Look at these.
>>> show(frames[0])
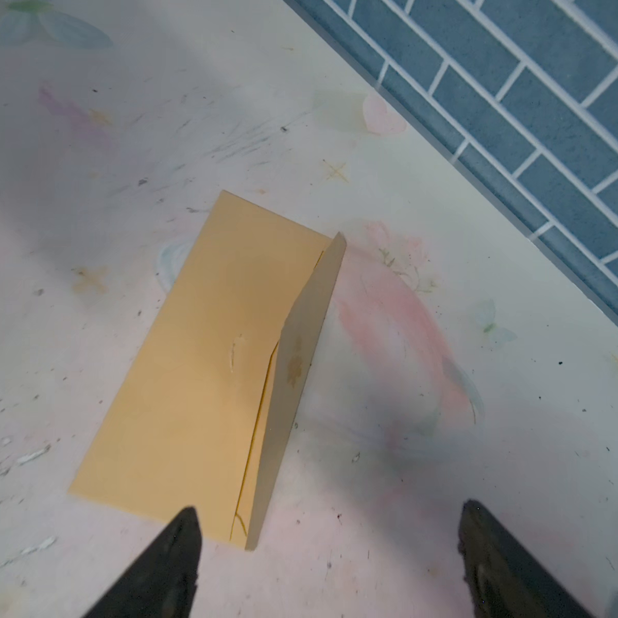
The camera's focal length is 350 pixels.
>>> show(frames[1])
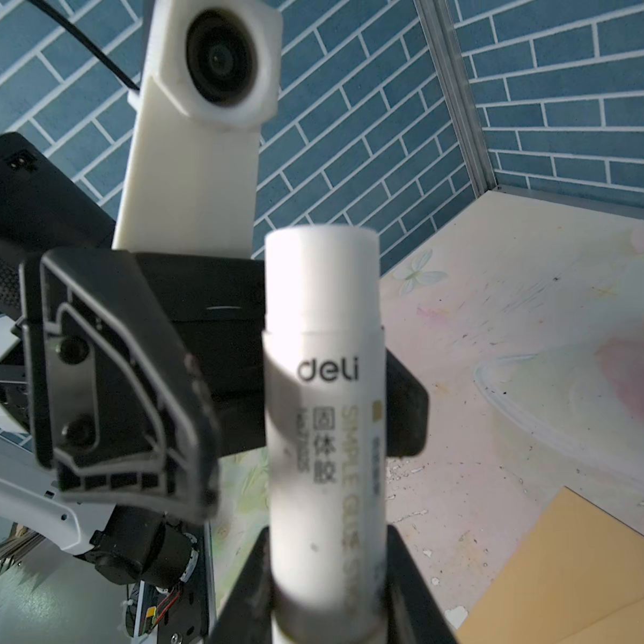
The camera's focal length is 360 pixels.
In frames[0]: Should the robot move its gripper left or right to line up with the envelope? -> Left
